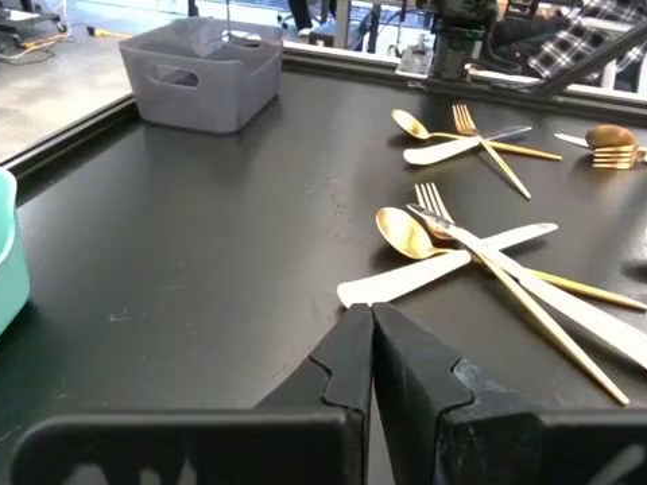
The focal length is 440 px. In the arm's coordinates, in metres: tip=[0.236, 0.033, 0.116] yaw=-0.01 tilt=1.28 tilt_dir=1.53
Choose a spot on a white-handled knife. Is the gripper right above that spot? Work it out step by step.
White-handled knife: pixel (624, 337)
Where the gripper would land: below the image
Offset right in the image: about 0.190 m
Offset up in the image: about 0.112 m
Image right, in the arm's axes = (cos(yaw), sin(yaw)) = (cos(-0.01), sin(-0.01)) = (1.000, -0.010)
Image up, in the arm's axes = (-sin(yaw), cos(yaw)) = (0.010, 1.000)
Move = offset right * image right + offset up * image up = 0.190 * (1.000, -0.010) + 0.112 * (0.010, 1.000) = (0.191, 0.110) m
Target = tip + move = (0.236, 0.033) + (0.191, 0.110) = (0.427, 0.143) m
Distance to move = sqrt(0.191^2 + 0.110^2) = 0.220 m
Lined up (within 0.02 m)? 0.220 >= 0.02, so no
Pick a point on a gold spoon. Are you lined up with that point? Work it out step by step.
Gold spoon: pixel (402, 231)
Where the gripper would land: below the image
Offset right in the image: about 0.057 m
Offset up in the image: about 0.207 m
Image right, in the arm's axes = (cos(yaw), sin(yaw)) = (cos(-0.01), sin(-0.01)) = (1.000, -0.010)
Image up, in the arm's axes = (-sin(yaw), cos(yaw)) = (0.010, 1.000)
Move = offset right * image right + offset up * image up = 0.057 * (1.000, -0.010) + 0.207 * (0.010, 1.000) = (0.059, 0.206) m
Target = tip + move = (0.236, 0.033) + (0.059, 0.206) = (0.295, 0.239) m
Distance to move = sqrt(0.059^2 + 0.206^2) = 0.214 m
Lined up (within 0.02 m)? 0.214 >= 0.02, so no
